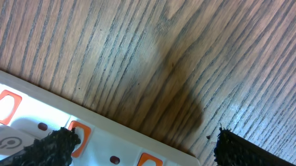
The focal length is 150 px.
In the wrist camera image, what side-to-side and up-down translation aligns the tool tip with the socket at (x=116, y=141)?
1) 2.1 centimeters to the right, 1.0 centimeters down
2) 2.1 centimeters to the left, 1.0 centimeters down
2)
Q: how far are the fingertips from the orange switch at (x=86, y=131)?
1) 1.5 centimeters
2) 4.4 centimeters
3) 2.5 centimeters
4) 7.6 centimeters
2)
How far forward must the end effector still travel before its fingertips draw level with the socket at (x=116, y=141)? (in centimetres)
0.6 centimeters
